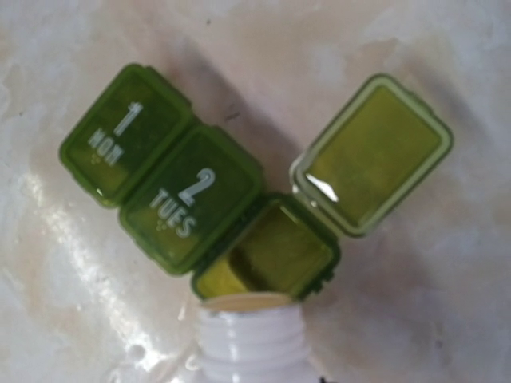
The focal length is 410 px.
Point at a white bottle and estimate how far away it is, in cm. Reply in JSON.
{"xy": [251, 338], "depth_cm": 7.6}
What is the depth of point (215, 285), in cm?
11.8
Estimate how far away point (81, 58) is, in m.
0.15
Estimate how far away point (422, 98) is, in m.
0.13
